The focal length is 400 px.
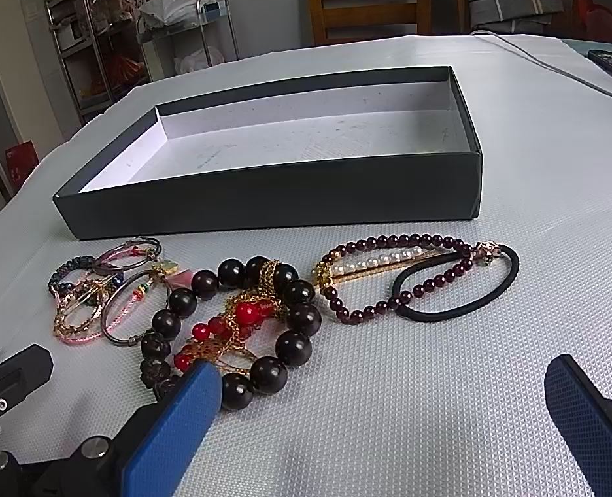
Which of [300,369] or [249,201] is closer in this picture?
[300,369]

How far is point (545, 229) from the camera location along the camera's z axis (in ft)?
0.610

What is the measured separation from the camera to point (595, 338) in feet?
0.427

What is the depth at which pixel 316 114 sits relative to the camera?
0.354 m

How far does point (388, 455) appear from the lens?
0.121 m

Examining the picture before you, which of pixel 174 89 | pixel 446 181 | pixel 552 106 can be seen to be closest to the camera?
pixel 446 181

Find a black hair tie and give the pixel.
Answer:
(463,309)

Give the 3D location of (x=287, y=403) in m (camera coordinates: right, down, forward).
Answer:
(-0.009, 0.059, 0.147)

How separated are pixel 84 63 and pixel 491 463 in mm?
2894

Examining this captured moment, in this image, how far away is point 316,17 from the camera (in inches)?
46.98

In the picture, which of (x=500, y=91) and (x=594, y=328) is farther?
(x=500, y=91)

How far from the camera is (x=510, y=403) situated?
123 mm

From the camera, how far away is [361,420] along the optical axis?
13.5cm

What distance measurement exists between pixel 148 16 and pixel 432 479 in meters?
1.437

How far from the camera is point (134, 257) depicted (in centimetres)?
24.8

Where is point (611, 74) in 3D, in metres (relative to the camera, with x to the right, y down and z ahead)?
(0.371, -0.226, 0.362)

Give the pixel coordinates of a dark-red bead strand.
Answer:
(385, 280)

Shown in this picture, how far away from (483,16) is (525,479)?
1.232 meters

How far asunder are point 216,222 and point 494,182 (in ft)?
0.571
